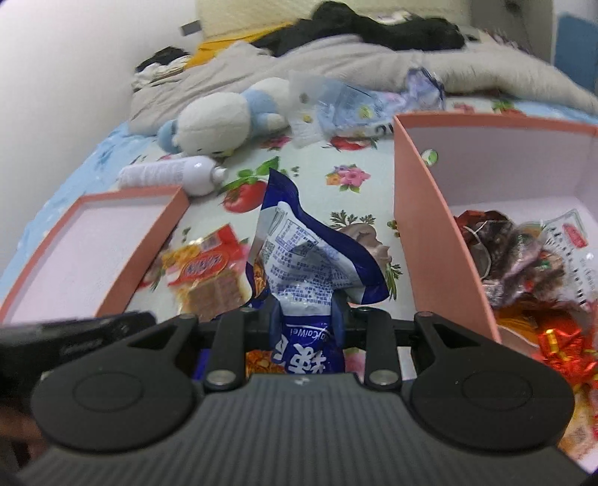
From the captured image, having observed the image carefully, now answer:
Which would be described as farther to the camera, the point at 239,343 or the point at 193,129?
the point at 193,129

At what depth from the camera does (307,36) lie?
0.69m

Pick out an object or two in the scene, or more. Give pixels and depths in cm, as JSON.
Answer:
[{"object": "deep pink box", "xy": [422, 224], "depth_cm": 17.8}, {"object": "crumpled blue snack bag", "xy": [307, 269], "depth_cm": 13.3}]

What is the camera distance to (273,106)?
0.42 meters

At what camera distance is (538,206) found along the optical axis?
25.7 cm

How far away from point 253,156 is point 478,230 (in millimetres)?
359

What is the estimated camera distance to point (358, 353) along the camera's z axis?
0.626 feet

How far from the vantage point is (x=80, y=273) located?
317 millimetres

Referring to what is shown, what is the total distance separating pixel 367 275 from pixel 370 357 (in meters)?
0.06

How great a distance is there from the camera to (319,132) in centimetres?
43.3

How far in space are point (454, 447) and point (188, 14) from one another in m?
2.28

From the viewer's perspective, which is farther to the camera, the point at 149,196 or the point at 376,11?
the point at 376,11

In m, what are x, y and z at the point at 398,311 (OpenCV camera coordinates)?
(0.080, 0.068, 0.218)

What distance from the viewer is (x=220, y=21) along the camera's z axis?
139.3cm

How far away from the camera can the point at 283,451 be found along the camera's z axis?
0.04 meters

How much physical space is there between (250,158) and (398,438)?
443 millimetres

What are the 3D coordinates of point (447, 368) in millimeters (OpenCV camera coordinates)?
(35, 33, 54)

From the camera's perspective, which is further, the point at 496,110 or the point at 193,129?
the point at 496,110
